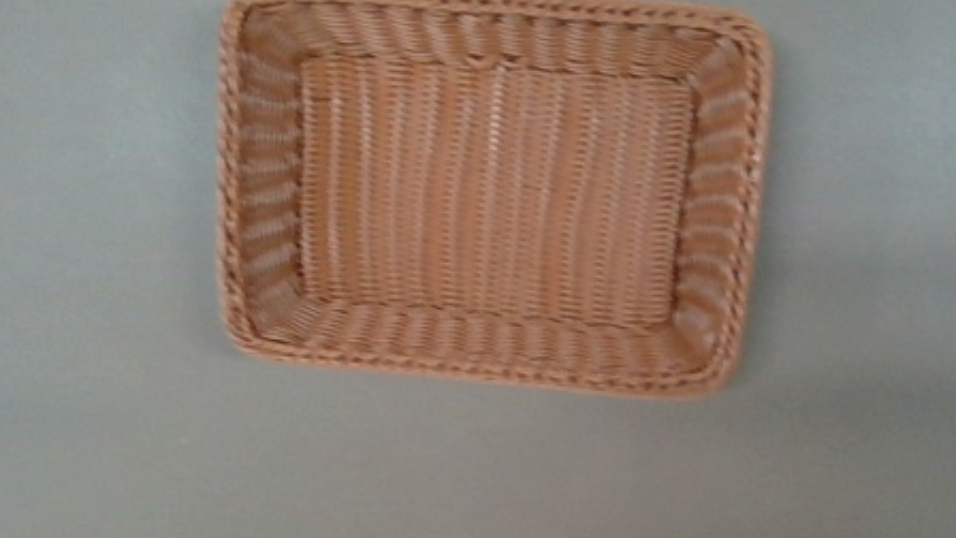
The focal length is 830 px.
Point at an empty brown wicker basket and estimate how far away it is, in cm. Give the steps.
Position in the image: (233, 171)
Endpoints: (221, 166), (755, 207)
Span in pixels = sqrt((755 - 221)^2 + (207 - 166)^2) = 536 px
True span ≈ 34.3 cm
Depth = focal length * true span / span in pixels = 830 * 34.3 / 536 = 53.1 cm
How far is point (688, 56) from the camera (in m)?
0.533
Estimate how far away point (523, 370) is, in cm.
55.0
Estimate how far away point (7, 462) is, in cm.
64.6
